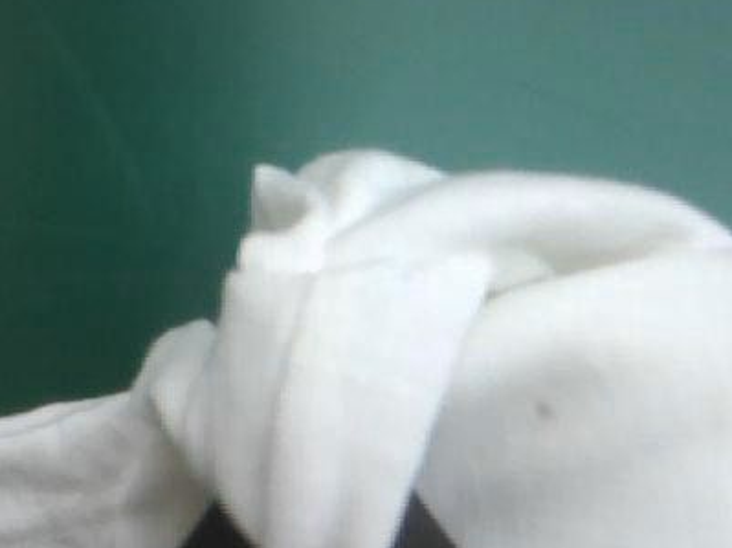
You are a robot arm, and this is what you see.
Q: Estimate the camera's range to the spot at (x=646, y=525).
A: 13.5cm or so.
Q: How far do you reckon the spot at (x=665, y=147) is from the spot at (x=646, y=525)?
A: It's about 6.7cm.
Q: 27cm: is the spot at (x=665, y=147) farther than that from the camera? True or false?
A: false
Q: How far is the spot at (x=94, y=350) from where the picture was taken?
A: 15.4cm from the camera.
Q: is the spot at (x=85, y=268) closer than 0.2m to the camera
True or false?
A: true
